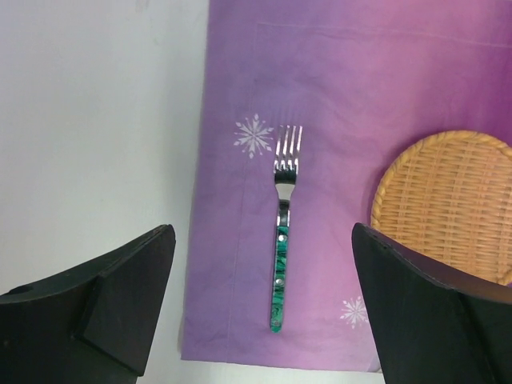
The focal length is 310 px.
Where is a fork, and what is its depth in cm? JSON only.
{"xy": [290, 134], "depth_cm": 31.4}
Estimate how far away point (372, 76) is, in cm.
31.3
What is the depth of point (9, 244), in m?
0.313
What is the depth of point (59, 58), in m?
0.303
